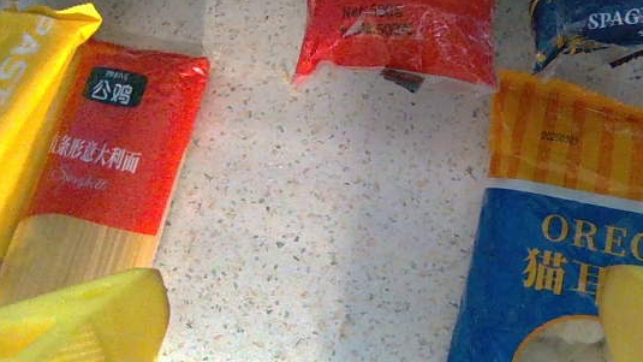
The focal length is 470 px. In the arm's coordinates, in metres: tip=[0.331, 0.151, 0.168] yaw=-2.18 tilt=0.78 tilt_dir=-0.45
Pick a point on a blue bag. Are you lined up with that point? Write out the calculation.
Blue bag: pixel (590, 244)
Spot straight below the gripper: (428, 276)
Error right in the picture: about 0.069 m
Error up in the picture: about 0.013 m
Picture right, in the arm's axes = (cos(yaw), sin(yaw)) = (cos(-2.18), sin(-2.18)) = (-0.572, -0.820)
Picture up, in the arm's axes = (-sin(yaw), cos(yaw)) = (0.820, -0.572)
Move = error right * picture right + error up * picture up = 0.069 * (-0.572, -0.820) + 0.013 * (0.820, -0.572) = (-0.029, -0.064) m
Target = tip + move = (0.331, 0.151) + (-0.029, -0.064) = (0.302, 0.087) m
Length of the move = sqrt((-0.029)^2 + (-0.064)^2) = 0.070 m
Lined up (within 0.02 m)? 0.070 >= 0.02, so no
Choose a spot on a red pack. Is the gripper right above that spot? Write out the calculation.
Red pack: pixel (103, 149)
Spot straight below the gripper: (428, 276)
Error right in the picture: about -0.175 m
Error up in the picture: about 0.067 m
Picture right, in the arm's axes = (cos(yaw), sin(yaw)) = (cos(-2.18), sin(-2.18)) = (-0.572, -0.820)
Picture up, in the arm's axes = (-sin(yaw), cos(yaw)) = (0.820, -0.572)
Move = error right * picture right + error up * picture up = -0.175 * (-0.572, -0.820) + 0.067 * (0.820, -0.572) = (0.155, 0.105) m
Target = tip + move = (0.331, 0.151) + (0.155, 0.105) = (0.486, 0.256) m
Length of the move = sqrt(0.155^2 + 0.105^2) = 0.187 m
Lined up (within 0.02 m)? 0.187 >= 0.02, so no
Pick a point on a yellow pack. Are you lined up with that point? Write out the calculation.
Yellow pack: pixel (25, 100)
Spot straight below the gripper: (428, 276)
Error right in the picture: about -0.233 m
Error up in the picture: about 0.100 m
Picture right, in the arm's axes = (cos(yaw), sin(yaw)) = (cos(-2.18), sin(-2.18)) = (-0.572, -0.820)
Picture up, in the arm's axes = (-sin(yaw), cos(yaw)) = (0.820, -0.572)
Move = error right * picture right + error up * picture up = -0.233 * (-0.572, -0.820) + 0.100 * (0.820, -0.572) = (0.215, 0.134) m
Target = tip + move = (0.331, 0.151) + (0.215, 0.134) = (0.546, 0.285) m
Length of the move = sqrt(0.215^2 + 0.134^2) = 0.253 m
Lined up (within 0.02 m)? 0.253 >= 0.02, so no
